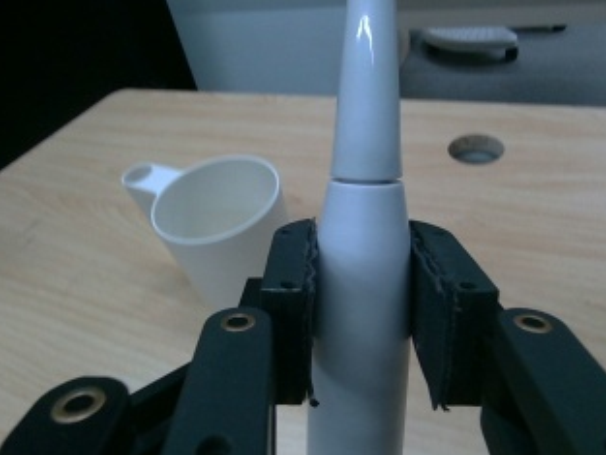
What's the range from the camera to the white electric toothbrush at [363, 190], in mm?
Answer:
It's about 88mm away.
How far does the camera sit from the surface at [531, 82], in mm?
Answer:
About 1550mm from the camera.
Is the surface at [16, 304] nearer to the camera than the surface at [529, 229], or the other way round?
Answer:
That would be the surface at [529, 229].
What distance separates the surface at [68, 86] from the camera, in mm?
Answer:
1420mm.
